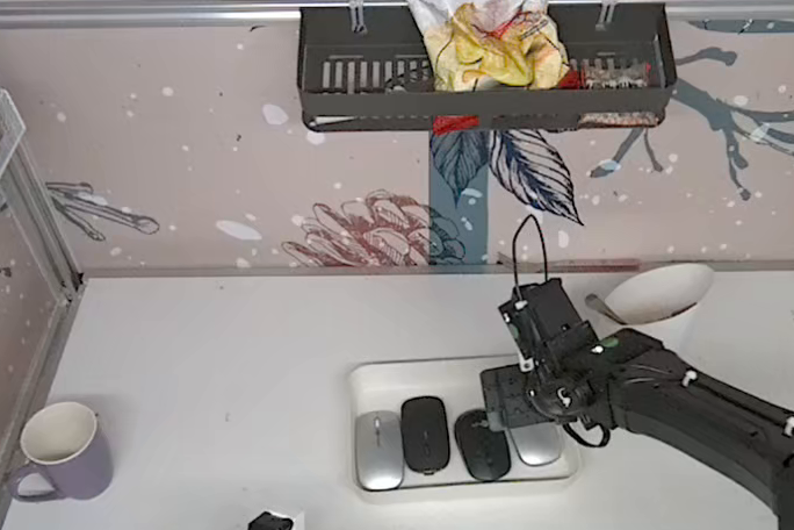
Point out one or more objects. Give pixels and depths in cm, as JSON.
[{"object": "red Chuba chips bag", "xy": [489, 22], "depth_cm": 86.7}, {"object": "black hanging wire basket", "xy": [362, 69], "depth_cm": 95.0}]
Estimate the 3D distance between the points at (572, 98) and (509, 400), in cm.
33.2
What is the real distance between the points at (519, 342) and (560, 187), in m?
0.465
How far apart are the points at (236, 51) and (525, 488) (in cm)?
62.9
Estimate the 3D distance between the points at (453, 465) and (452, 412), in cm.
7.5
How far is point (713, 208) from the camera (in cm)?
122.6
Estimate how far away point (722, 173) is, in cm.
118.5
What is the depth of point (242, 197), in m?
1.180
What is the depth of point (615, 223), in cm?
122.8
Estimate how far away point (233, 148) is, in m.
1.130
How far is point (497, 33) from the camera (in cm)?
87.7
